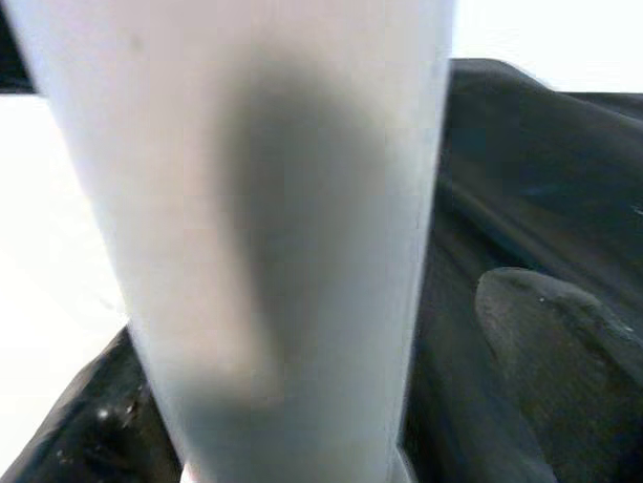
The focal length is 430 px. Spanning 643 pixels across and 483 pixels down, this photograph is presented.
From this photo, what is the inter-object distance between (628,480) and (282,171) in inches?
2.59

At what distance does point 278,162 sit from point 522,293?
1.94 inches

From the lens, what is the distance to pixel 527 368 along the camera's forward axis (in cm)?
7.8

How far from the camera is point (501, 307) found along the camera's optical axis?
0.081m

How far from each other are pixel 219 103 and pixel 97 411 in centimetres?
4.6

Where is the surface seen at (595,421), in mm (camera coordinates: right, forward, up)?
(42, 66, -28)

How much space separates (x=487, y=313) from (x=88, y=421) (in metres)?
0.073

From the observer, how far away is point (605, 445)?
0.063 meters

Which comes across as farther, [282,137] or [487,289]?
[487,289]

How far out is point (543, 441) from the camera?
0.262 feet

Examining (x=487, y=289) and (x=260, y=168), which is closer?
(x=260, y=168)

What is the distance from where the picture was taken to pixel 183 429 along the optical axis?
0.220 feet

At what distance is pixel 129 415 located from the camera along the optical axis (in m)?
0.061

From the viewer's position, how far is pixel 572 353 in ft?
0.225

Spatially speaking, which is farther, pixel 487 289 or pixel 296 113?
pixel 487 289

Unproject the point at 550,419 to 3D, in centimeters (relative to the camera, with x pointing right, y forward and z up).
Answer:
(4.2, 7.8, -3.2)

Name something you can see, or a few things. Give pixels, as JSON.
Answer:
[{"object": "leg", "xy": [265, 235]}]

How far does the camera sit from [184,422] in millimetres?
67
